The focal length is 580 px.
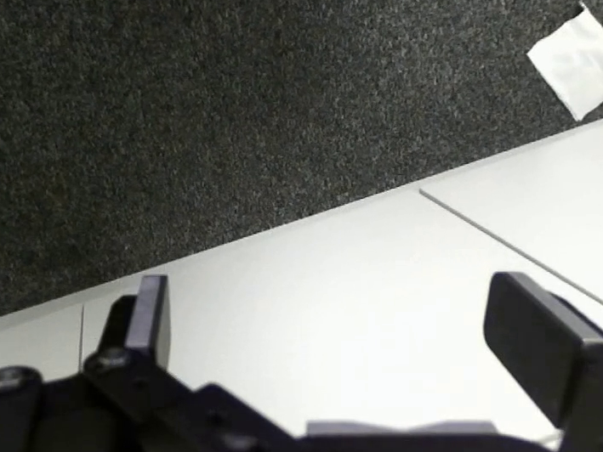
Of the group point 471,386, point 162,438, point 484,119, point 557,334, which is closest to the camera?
point 162,438

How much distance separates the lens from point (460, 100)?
116.5 centimetres

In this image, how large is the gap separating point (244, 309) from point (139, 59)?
1.487 ft

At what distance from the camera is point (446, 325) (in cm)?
72.0

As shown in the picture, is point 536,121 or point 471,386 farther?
point 536,121

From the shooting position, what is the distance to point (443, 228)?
94.7cm

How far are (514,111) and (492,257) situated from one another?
0.482m

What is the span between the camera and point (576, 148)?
3.476 ft

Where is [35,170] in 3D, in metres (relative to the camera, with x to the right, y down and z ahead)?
(-0.461, -0.097, 0.953)

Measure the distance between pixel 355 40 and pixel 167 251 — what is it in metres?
0.515

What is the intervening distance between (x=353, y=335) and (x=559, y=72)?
75.7 cm

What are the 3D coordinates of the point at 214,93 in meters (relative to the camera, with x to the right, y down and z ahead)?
(-0.153, -0.232, 1.008)

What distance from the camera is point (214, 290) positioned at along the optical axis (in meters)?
0.928

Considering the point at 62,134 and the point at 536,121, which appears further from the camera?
the point at 536,121

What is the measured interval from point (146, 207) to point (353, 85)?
0.438m

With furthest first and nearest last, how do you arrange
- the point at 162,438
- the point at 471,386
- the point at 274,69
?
1. the point at 274,69
2. the point at 471,386
3. the point at 162,438

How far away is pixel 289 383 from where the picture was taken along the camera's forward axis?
0.689 m

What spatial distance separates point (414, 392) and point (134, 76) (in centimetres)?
66.4

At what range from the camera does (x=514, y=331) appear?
0.524 feet

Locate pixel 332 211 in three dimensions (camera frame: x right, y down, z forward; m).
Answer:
(0.055, -0.029, 1.138)

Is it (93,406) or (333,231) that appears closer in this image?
(93,406)

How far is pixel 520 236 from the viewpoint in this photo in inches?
33.27

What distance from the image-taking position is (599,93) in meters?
1.249
